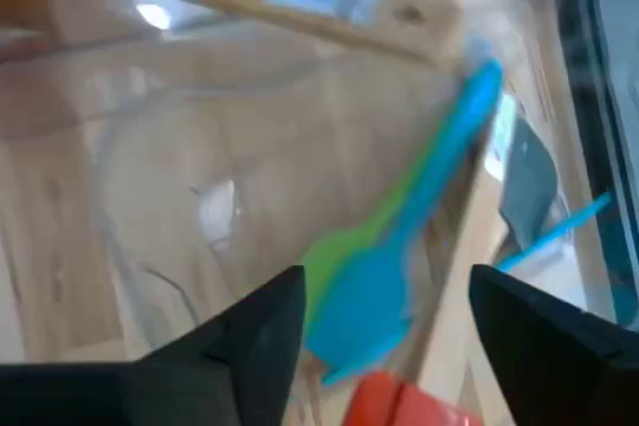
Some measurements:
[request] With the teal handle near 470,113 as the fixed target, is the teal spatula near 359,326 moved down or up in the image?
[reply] up
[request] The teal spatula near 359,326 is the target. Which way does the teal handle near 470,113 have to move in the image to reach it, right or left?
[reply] left
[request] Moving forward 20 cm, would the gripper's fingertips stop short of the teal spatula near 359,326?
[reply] no
